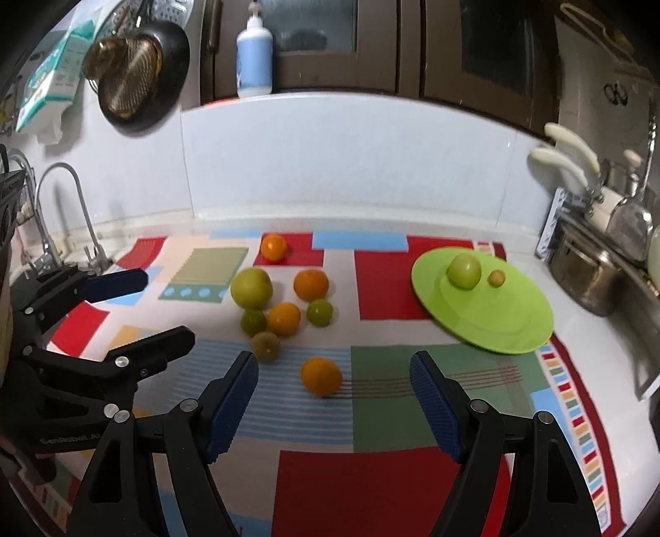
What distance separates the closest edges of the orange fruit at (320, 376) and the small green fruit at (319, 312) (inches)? 2
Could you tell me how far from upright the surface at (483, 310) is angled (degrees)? 89
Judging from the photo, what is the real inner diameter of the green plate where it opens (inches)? 8
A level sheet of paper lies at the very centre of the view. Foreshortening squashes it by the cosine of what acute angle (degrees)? 56
